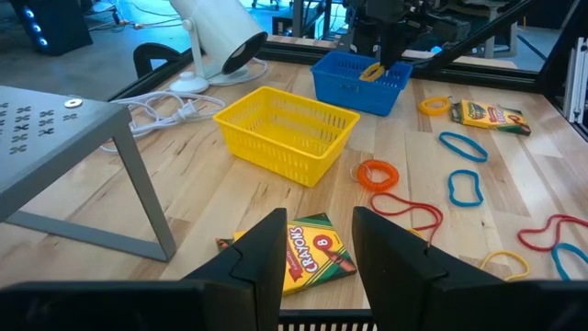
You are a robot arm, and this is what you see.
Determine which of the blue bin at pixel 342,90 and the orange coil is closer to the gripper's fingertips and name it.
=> the orange coil
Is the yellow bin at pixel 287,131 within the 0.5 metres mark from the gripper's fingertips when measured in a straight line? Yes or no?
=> yes
